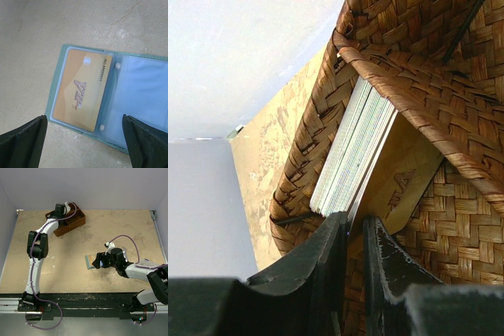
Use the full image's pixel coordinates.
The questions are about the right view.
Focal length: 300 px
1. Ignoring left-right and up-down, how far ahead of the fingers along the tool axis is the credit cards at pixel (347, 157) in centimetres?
The axial distance from the jaws to the credit cards at pixel (347, 157) is 1.7 cm.
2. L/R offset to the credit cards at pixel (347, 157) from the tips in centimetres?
The left/right gap between the gripper fingers and the credit cards at pixel (347, 157) measures 0.4 cm left.
